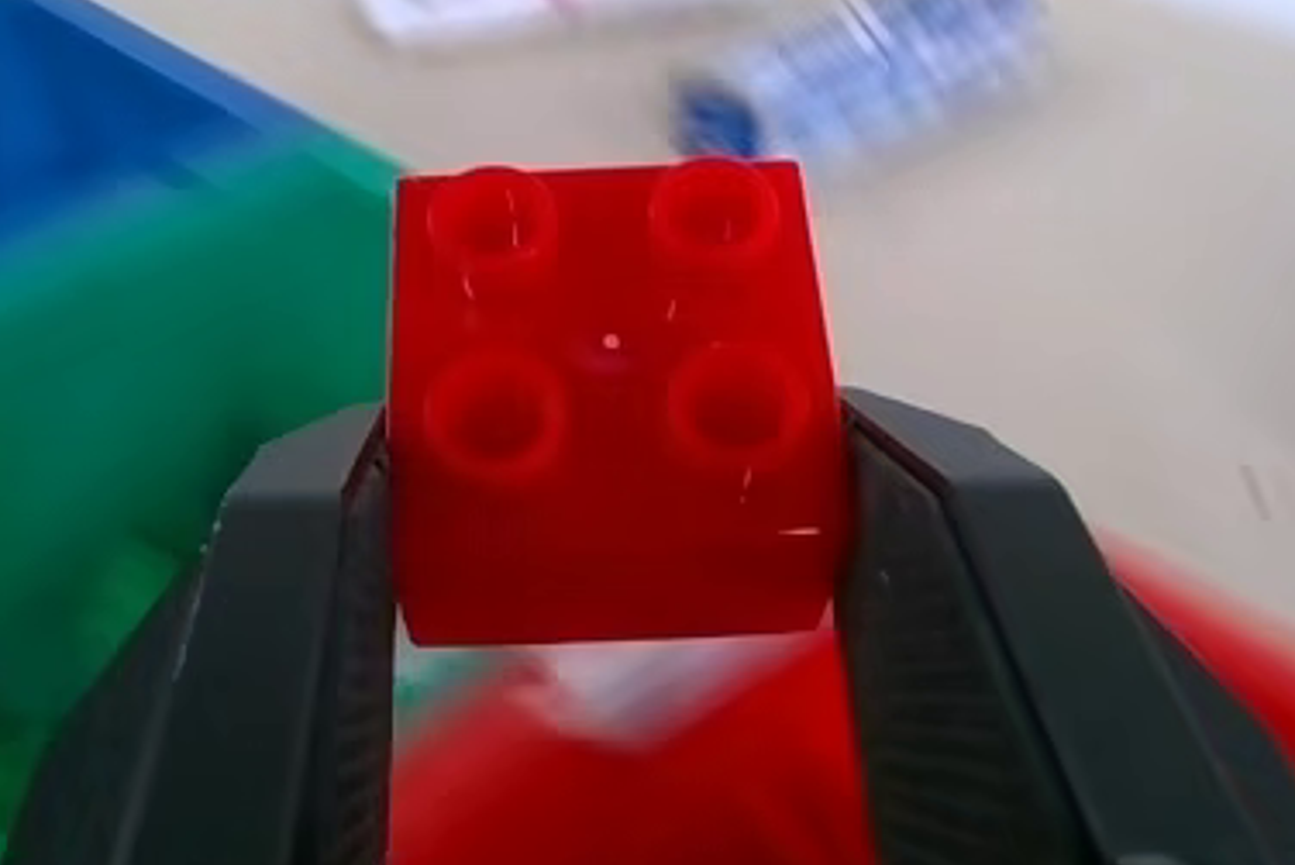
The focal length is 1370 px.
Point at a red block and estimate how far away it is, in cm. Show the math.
Location: (614, 398)
Endpoints: (606, 170), (623, 638)
Apparent size = √((623 − 606)² + (638 − 170)²) = 468 px
Real size ≈ 3.4 cm
Depth = focal length × real size / apparent size = 1370 × 3.4 / 468 = 10.0 cm
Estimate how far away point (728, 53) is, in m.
0.52
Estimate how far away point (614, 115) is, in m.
0.48
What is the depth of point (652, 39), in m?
0.52
